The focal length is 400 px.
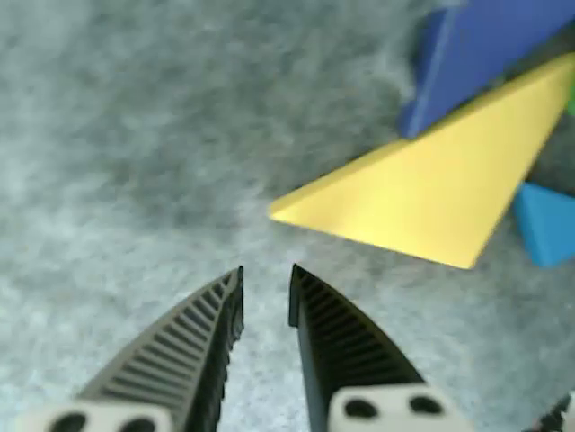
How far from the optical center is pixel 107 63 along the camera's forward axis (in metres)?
0.105

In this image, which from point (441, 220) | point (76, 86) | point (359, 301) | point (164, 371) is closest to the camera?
point (164, 371)

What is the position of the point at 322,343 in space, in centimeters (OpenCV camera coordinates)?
(0.8, 2.9, 9.4)

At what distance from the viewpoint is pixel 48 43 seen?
0.101 m

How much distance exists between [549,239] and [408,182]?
0.053m

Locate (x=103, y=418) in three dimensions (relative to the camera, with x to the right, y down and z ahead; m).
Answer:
(-0.032, 0.034, 0.070)

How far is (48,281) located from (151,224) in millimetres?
40

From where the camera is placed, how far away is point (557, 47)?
0.114 m

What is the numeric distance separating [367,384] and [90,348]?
10.9 cm

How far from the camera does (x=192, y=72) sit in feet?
0.351

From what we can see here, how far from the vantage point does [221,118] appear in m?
0.113

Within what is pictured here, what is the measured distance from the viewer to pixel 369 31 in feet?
0.349

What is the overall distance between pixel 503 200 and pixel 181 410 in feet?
0.358

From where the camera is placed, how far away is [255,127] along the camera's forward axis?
0.378ft

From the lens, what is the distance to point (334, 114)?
0.379 ft

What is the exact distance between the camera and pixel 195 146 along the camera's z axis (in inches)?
4.52

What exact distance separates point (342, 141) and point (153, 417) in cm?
8.5

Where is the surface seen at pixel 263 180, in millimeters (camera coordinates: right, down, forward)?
(-7, -12, 123)

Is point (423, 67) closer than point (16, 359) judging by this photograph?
Yes

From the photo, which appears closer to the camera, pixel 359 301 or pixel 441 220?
pixel 441 220

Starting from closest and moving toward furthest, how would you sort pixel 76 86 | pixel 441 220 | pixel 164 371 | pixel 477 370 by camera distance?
1. pixel 164 371
2. pixel 76 86
3. pixel 441 220
4. pixel 477 370

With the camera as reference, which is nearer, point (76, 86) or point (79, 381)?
point (76, 86)

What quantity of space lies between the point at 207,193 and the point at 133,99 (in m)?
0.032
